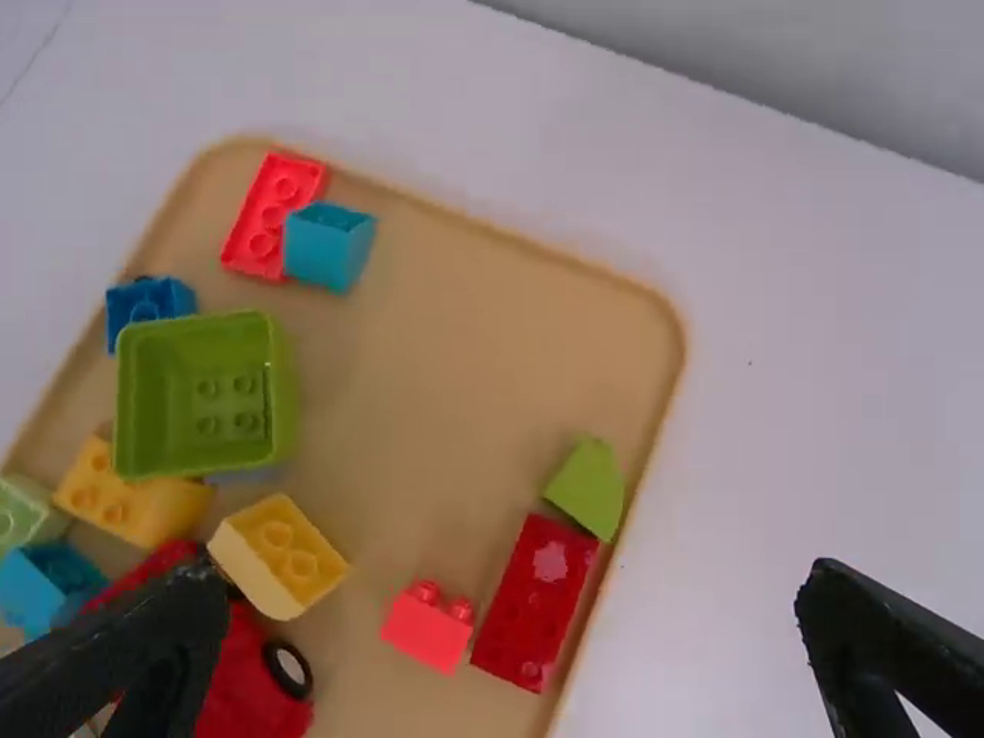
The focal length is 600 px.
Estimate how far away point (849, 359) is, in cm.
29.1
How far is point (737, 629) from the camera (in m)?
0.260
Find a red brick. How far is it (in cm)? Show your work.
Position in the image: (535, 605)
Opposite edges: (504, 679), (569, 524)
Size in the image = sqrt((569 - 504)^2 + (679 - 524)^2) = 168 px
Actual size: about 6.5 cm
Distance from the camera = focal length * actual size / size in the image = 600 * 6.5 / 168 = 23.2 cm
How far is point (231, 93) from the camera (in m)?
0.328
